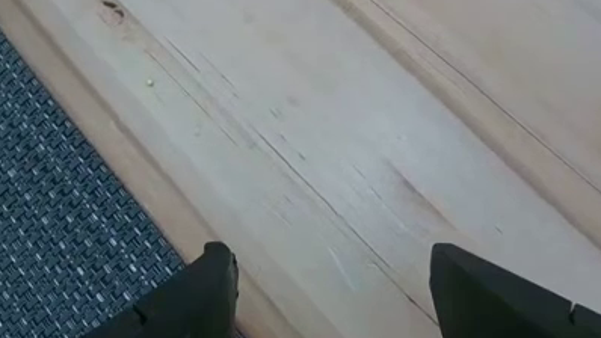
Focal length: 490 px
> Checking: how far is the surface at (382, 6) from the surface at (320, 88)?
A. 1.6 cm
B. 3.4 cm
B.
> The surface at (450, 100) — depth?
A. 8.7 cm
B. 14.8 cm
B.
> Find the depth of the surface at (382, 6).
A. 26.8 cm
B. 15.9 cm
B.
> The surface at (320, 88) — depth?
A. 24.6 cm
B. 15.4 cm
B.
> Distance from the surface at (265, 218) to the surface at (86, 148)?
A. 13.4 cm
B. 6.3 cm
C. 60.6 cm
D. 28.5 cm
B.
> So how far away from us is the surface at (496, 73) in this picture?
A. 14.9 cm
B. 9.1 cm
C. 24.4 cm
D. 5.5 cm
A.
> i need the depth for the surface at (86, 148)
A. 15.7 cm
B. 93.0 cm
C. 51.3 cm
D. 28.3 cm
A.
> Estimate the distance between the camera and the surface at (265, 218).
A. 24.4 cm
B. 14.4 cm
B.
